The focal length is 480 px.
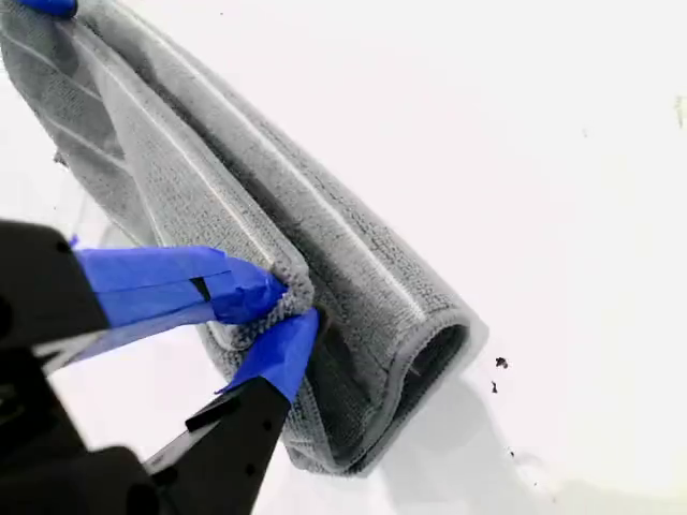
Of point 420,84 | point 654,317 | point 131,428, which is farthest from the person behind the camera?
point 131,428

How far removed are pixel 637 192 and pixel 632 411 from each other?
0.06 m

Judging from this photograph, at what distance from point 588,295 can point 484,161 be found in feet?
0.18

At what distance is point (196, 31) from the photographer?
271 mm

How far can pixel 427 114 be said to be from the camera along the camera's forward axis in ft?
0.60

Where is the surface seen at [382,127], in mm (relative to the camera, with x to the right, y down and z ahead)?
(14, -52, 195)

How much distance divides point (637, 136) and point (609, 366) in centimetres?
6.9

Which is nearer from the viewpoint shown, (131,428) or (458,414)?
(458,414)

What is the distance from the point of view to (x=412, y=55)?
189 mm

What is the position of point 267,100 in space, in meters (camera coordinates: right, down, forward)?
(-0.038, -0.076, 0.235)

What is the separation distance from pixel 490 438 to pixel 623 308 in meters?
0.06

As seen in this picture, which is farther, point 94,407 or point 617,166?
point 94,407

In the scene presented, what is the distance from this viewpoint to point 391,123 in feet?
0.63

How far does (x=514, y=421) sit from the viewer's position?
16.0 cm

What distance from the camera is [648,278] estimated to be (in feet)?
0.46

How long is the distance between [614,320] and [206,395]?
0.20 metres

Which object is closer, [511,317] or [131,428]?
[511,317]

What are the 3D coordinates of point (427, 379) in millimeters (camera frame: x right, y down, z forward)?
(26, 39, 156)

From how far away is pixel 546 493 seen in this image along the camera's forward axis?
15.2cm

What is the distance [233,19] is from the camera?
253mm

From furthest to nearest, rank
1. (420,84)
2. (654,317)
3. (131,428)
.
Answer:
(131,428) → (420,84) → (654,317)

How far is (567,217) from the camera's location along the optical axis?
15.4cm
